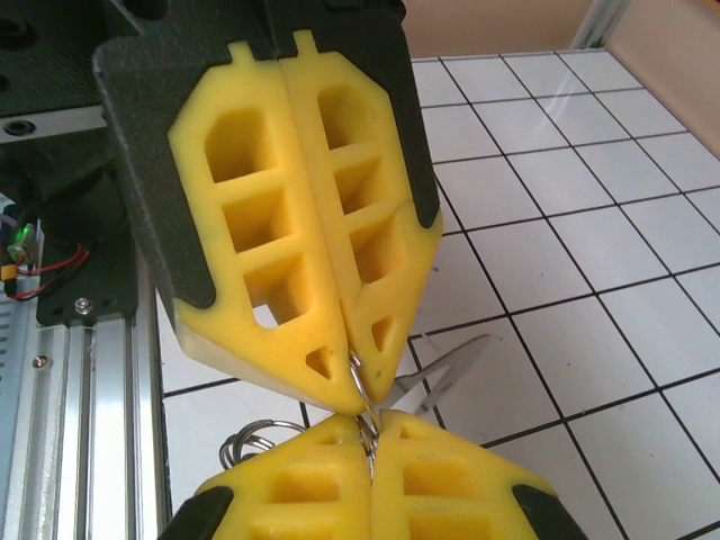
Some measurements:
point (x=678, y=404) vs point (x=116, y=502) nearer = Point (x=116, y=502).
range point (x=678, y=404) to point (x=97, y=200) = 20.2 in.
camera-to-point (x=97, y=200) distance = 13.7 in.
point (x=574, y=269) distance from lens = 17.6 in.
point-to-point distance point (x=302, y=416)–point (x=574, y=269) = 12.1 in.
